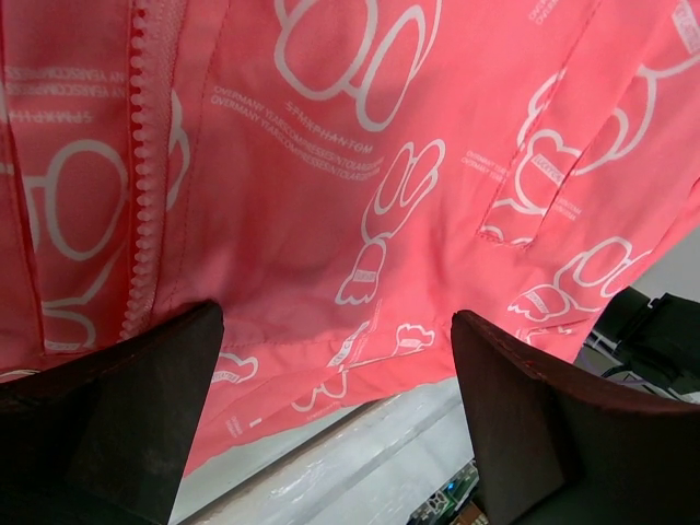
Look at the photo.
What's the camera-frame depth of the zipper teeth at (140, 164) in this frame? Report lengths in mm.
92 millimeters

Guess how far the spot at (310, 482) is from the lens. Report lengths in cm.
31.0 centimeters

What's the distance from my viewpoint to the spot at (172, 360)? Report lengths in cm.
11.2 centimeters

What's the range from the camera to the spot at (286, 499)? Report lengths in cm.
29.6 centimeters

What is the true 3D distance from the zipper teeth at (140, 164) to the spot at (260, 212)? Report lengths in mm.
37 millimeters

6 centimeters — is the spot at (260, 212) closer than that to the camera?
nope

